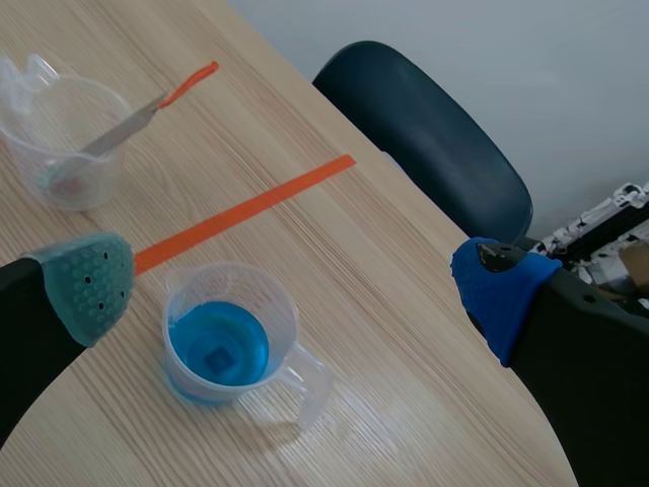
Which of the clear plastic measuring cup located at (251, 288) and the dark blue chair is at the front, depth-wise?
the clear plastic measuring cup

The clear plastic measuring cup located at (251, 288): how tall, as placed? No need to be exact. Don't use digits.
three inches

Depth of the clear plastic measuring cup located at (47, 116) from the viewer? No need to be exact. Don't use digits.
fourteen inches

